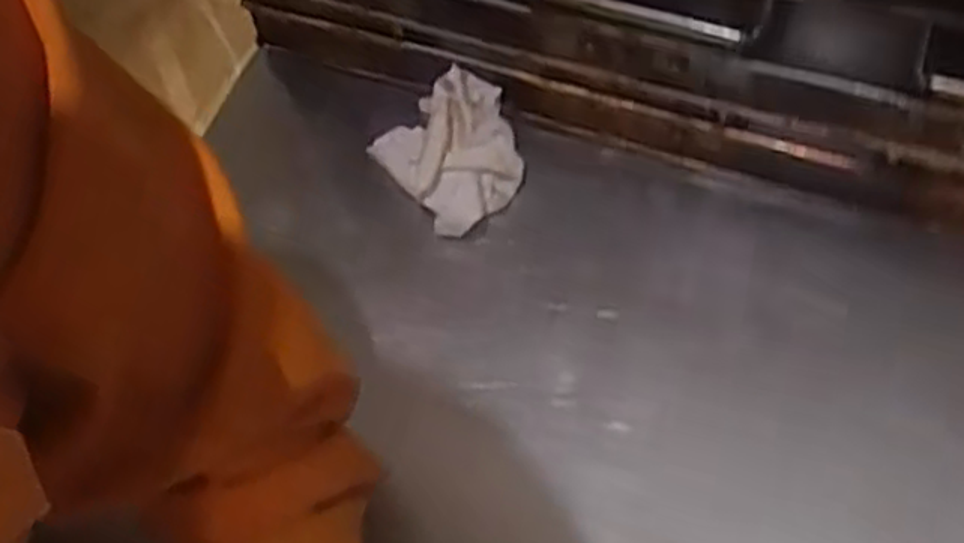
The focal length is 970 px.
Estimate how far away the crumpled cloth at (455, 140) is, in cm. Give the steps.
Edge pixels: (420, 98), (509, 205)
Physical span: about 9.5 cm
Span in the image = sqrt((509 - 420)^2 + (205 - 98)^2) = 139 px
Depth = focal length * physical span / span in the image = 970 * 9.5 / 139 = 66.3 cm
